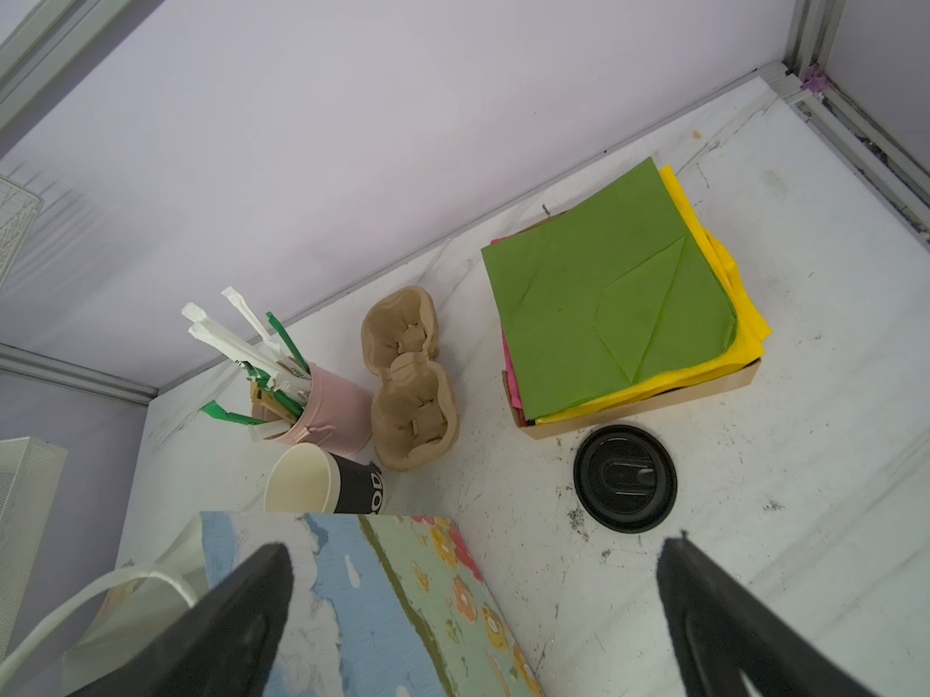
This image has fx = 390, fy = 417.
To stop the lidless black cup from being pushed sideways into the loose black lid, which side of the lidless black cup should a stopper go on, right or left, as the camera sees it? right
Laying a cloth over one half of the frame, left or right, which half leaves the loose black lid covered? right
